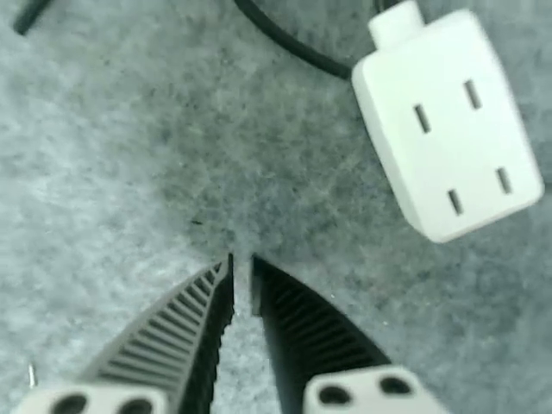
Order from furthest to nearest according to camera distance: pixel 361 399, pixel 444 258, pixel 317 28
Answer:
pixel 444 258 > pixel 317 28 > pixel 361 399

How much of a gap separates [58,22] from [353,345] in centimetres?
10.9

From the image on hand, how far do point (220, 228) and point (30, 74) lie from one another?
67 mm

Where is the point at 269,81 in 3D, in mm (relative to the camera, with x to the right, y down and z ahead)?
(-1, -34, 106)

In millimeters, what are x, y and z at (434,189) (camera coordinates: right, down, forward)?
(38, -4, 93)

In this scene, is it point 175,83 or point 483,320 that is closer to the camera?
point 175,83

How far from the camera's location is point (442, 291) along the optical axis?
0.413 ft

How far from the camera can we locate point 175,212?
0.388ft

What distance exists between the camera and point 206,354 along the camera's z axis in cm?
8.8

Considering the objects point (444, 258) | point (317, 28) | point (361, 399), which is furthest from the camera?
point (444, 258)

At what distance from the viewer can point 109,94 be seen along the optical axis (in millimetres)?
108

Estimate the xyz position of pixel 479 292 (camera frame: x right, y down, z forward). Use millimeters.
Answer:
(66, 28, 126)

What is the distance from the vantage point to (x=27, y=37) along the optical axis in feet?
0.340

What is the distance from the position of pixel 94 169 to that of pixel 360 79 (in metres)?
0.079

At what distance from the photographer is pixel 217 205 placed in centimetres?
11.7

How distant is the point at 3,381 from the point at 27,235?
62 millimetres

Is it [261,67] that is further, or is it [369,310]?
[369,310]

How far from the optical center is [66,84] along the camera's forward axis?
10.7 centimetres

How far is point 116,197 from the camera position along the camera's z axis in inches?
4.62

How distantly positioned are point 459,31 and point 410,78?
1.4 cm

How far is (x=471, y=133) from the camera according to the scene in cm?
8.9

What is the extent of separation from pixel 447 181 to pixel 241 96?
2.27 inches

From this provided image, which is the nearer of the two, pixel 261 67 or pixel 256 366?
pixel 261 67
